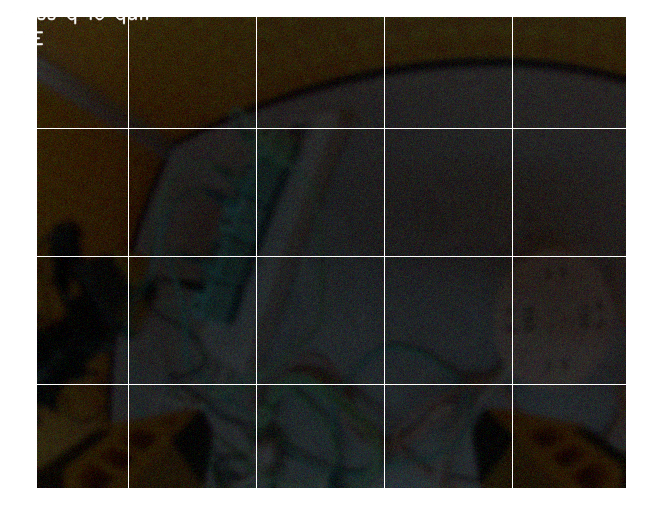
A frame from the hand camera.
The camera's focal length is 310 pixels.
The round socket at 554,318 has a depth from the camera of 6.6 inches.
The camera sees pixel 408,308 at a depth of 10.0 inches.
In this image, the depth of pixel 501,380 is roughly 7.7 inches.
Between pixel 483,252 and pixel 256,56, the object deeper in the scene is pixel 256,56.
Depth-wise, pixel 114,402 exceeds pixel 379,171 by 6.2 inches.
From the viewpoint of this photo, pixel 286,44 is 13.3 inches away.
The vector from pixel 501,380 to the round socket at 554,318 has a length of 2.5 inches.
